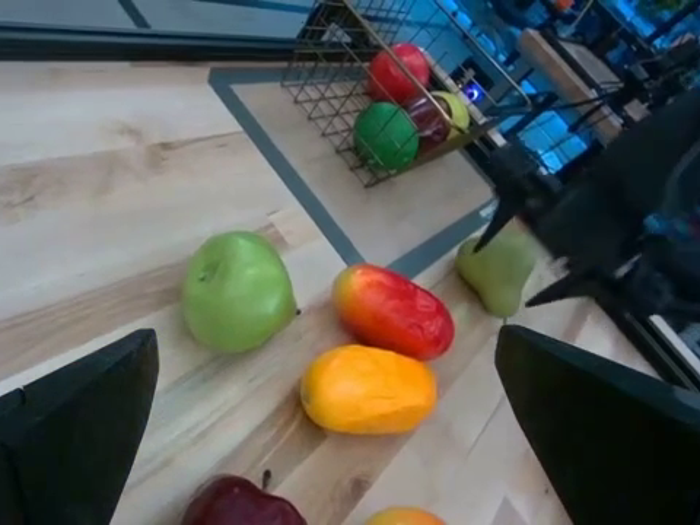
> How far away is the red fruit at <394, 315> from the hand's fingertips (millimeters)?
258 millimeters.
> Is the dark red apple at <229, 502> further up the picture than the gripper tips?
No.
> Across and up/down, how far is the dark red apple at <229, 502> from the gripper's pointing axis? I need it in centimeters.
Left by 3.6 centimeters, down by 12.0 centimeters.
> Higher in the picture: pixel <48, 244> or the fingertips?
Pixel <48, 244>.
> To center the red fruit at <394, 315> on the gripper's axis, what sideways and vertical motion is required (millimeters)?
Right by 72 millimeters, down by 100 millimeters.
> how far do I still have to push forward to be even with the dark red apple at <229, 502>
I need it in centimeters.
7.0 centimeters.
